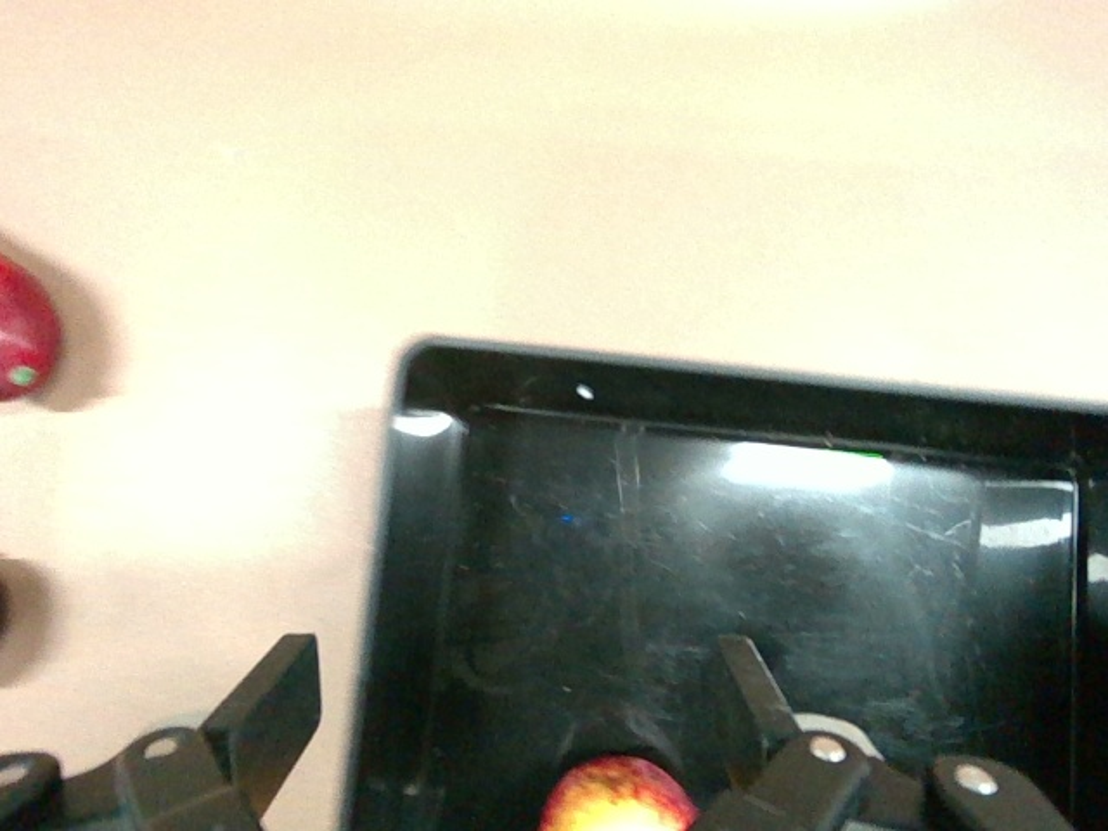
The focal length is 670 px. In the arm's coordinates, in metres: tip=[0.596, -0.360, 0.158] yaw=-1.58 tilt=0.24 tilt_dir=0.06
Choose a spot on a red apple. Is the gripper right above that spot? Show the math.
Red apple: pixel (28, 319)
Spot straight below the gripper: (545, 601)
Gap right in the image ≈ -0.236 m
Gap up in the image ≈ 0.135 m
Image right, in the arm's axes = (cos(yaw), sin(yaw)) = (cos(-1.58), sin(-1.58)) = (-0.009, -1.000)
Image up, in the arm's axes = (-sin(yaw), cos(yaw)) = (1.000, -0.009)
Move = gap right × image right + gap up × image up = -0.236 × (-0.009, -1.000) + 0.135 × (1.000, -0.009) = (0.137, 0.235) m
New position = tip + move = (0.596, -0.360) + (0.137, 0.235) = (0.733, -0.125) m
Distance to move = √(0.137² + 0.235²) = 0.272 m
Lined up (within 0.02 m)? 0.272 ≥ 0.02, so no
